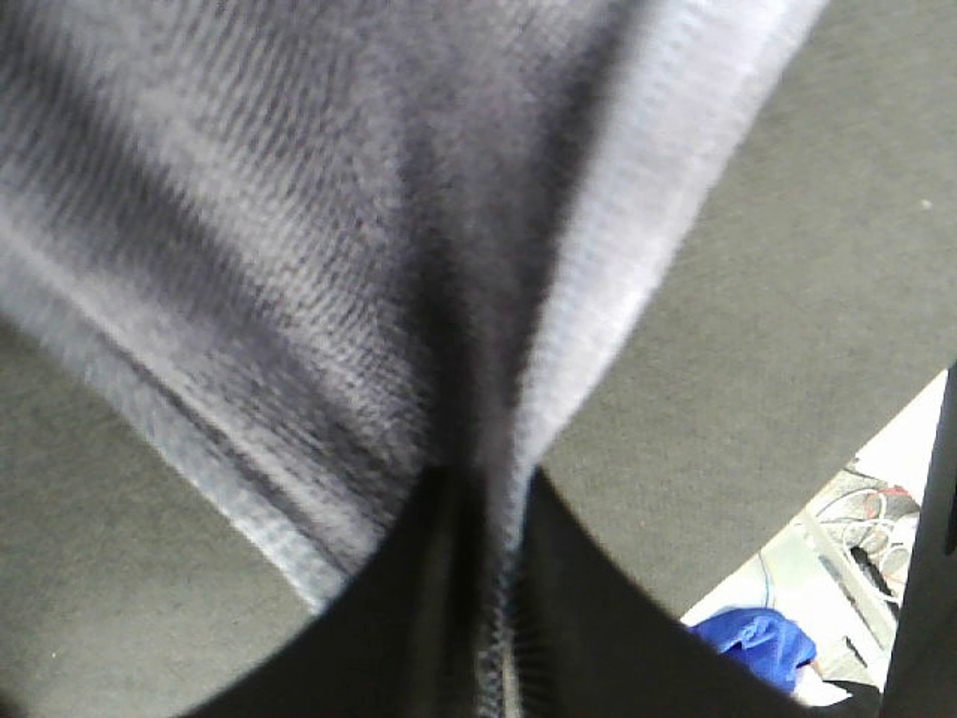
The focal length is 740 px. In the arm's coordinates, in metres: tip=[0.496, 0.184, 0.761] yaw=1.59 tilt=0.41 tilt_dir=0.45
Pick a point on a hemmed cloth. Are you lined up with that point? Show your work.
Hemmed cloth: pixel (374, 225)
Going straight down, the gripper lands at: (474, 520)
Error right in the picture ≈ -0.012 m
Error up in the picture ≈ 0.042 m
Picture right, in the arm's axes = (cos(yaw), sin(yaw)) = (cos(1.59), sin(1.59)) = (-0.019, 1.000)
Picture up, in the arm's axes = (-sin(yaw), cos(yaw)) = (-1.000, -0.019)
Move = error right * picture right + error up * picture up = -0.012 * (-0.019, 1.000) + 0.042 * (-1.000, -0.019) = (-0.042, -0.013) m
Target = tip + move = (0.496, 0.184) + (-0.042, -0.013) = (0.454, 0.171) m
Distance to move = sqrt((-0.042)^2 + (-0.013)^2) = 0.044 m
Lined up (within 0.02 m)? 0.044 >= 0.02, so no
